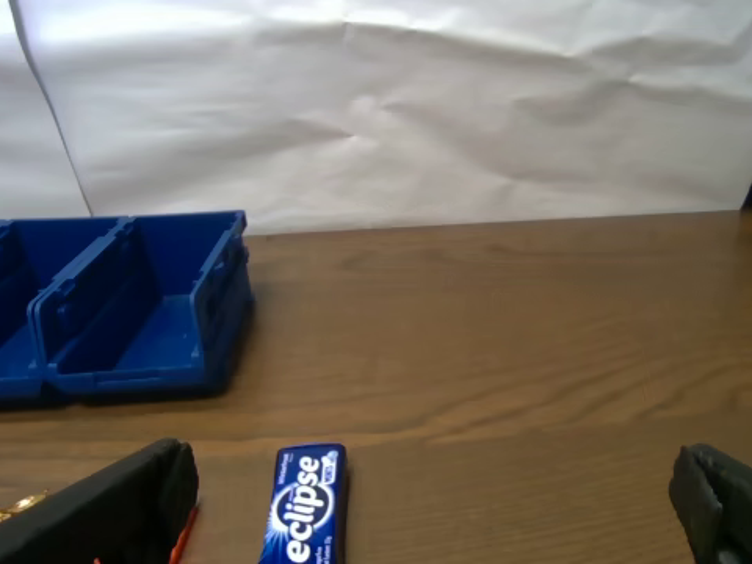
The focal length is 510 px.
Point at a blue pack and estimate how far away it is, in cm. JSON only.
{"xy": [304, 533], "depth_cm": 24.8}
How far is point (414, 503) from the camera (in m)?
0.288
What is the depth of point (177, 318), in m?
0.448
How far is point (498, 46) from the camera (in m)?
0.537
